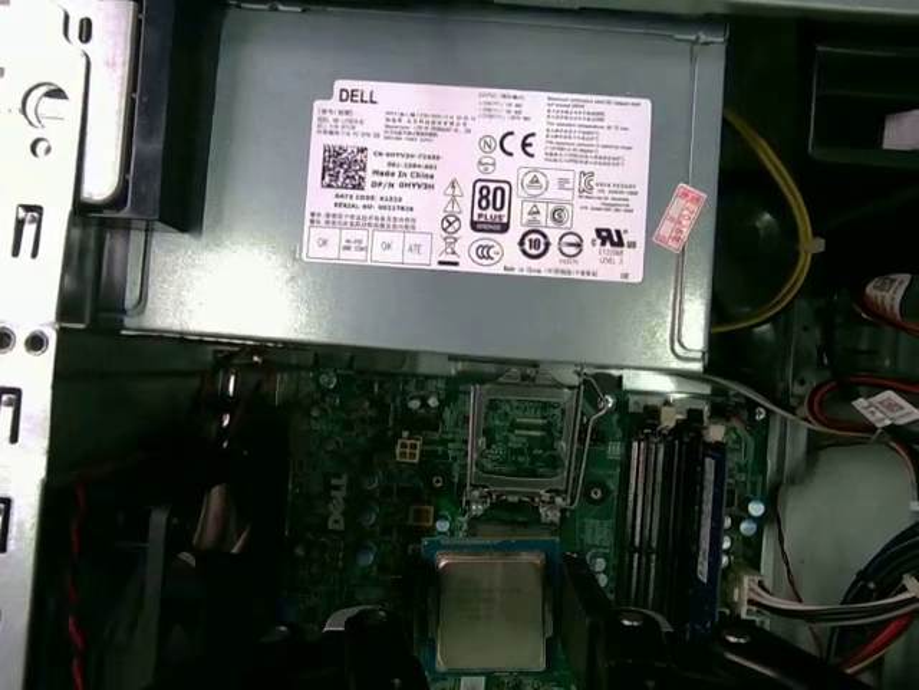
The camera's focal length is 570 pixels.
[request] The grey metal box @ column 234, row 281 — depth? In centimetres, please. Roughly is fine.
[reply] I'd say 13 centimetres.
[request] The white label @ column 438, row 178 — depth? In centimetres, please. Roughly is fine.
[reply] I'd say 13 centimetres.
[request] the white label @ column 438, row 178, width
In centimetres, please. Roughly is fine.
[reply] 4 centimetres wide.
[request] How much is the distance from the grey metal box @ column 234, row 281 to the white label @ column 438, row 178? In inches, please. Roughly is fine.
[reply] I get 2 inches.
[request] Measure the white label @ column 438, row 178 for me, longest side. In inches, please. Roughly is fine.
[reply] That's around 3 inches.
